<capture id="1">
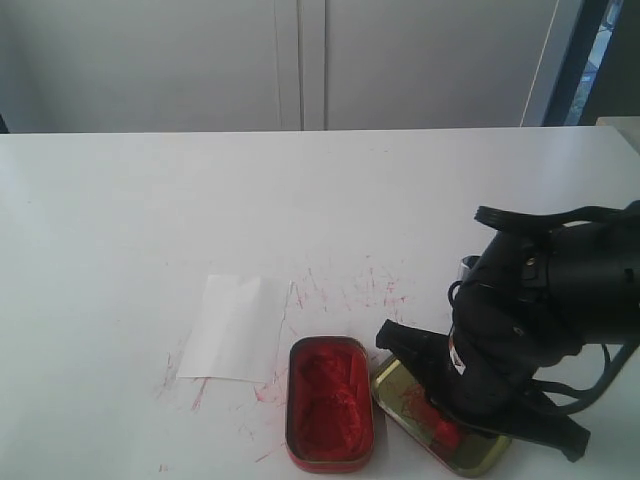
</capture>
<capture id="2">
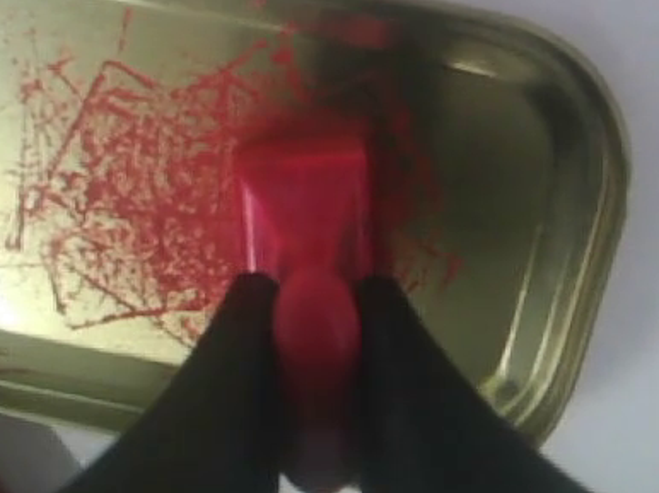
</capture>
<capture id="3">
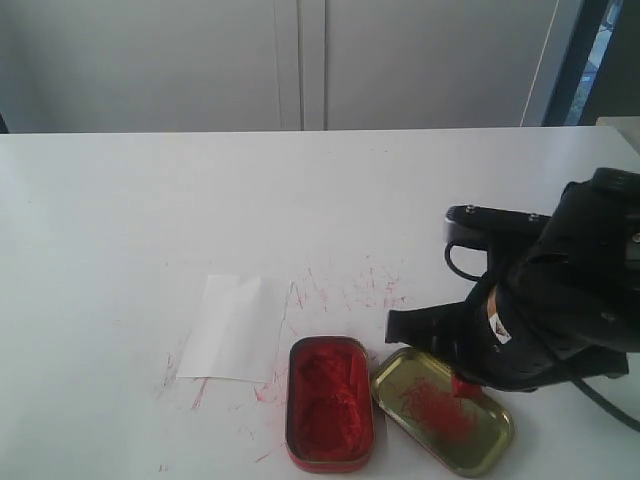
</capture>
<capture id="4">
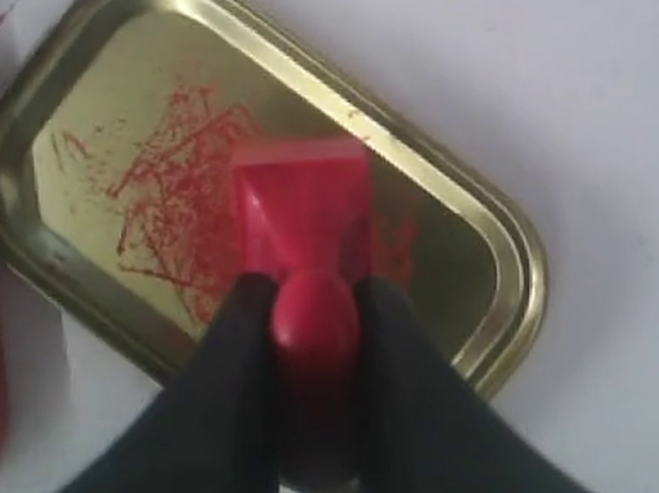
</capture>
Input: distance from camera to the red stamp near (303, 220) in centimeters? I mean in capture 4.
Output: 11.8 centimetres.
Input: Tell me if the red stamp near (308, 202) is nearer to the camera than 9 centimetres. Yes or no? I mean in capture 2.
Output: No.
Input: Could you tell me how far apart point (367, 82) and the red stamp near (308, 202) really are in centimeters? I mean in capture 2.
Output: 3.6 centimetres.
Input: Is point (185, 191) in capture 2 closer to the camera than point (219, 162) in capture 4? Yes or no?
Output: Yes.
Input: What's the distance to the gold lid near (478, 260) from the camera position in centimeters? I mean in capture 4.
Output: 20.9 centimetres.
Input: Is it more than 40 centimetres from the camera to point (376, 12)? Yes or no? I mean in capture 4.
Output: No.
